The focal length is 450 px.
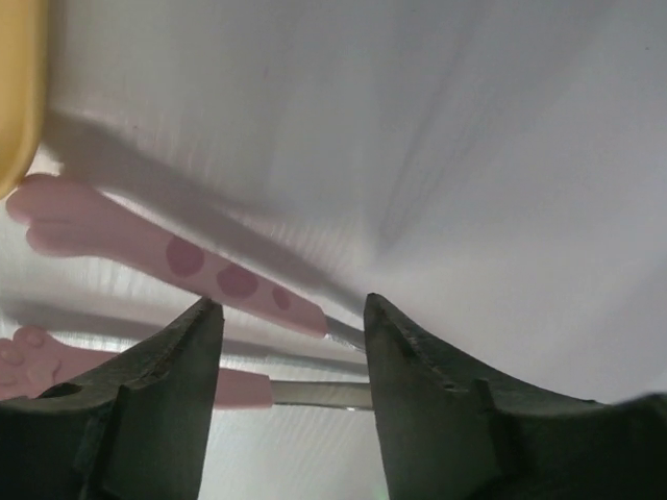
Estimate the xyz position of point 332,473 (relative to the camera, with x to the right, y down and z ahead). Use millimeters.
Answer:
(-1, 125, 250)

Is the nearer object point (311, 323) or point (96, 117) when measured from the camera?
point (96, 117)

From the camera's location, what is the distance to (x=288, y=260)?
152 mm

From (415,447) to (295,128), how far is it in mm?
85

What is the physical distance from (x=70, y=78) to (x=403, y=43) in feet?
0.274

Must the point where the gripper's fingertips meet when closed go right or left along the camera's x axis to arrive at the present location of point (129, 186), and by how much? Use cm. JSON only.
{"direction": "left", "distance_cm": 4.5}

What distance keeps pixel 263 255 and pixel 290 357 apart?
0.178ft

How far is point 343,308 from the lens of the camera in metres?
0.171

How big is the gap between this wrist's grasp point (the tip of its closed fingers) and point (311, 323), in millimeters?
16

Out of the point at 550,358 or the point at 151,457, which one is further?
the point at 550,358

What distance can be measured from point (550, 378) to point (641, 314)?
50 millimetres

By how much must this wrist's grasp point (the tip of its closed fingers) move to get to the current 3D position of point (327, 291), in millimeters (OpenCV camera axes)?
(11, -2, 15)

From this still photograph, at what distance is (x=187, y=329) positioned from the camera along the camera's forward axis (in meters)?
0.104

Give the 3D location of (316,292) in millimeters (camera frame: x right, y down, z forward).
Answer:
(-7, 15, 163)

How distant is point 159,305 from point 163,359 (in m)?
0.071

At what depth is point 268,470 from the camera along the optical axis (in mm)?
235

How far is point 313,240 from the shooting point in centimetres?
14.8

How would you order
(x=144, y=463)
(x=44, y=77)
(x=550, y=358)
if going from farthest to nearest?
(x=550, y=358) → (x=44, y=77) → (x=144, y=463)

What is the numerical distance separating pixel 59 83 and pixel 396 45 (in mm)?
84

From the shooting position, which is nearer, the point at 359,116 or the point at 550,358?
the point at 359,116

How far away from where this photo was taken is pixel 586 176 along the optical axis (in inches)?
6.15

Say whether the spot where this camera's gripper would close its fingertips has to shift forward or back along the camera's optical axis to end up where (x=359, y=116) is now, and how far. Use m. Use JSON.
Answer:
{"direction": "back", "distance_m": 0.023}

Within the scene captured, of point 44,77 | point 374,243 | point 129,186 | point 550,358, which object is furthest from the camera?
point 550,358

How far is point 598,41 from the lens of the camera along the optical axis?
12.8 centimetres

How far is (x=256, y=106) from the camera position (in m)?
0.118

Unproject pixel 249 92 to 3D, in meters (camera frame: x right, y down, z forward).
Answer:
(-0.022, -0.041, 0.115)

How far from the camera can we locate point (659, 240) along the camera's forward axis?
18.4 cm
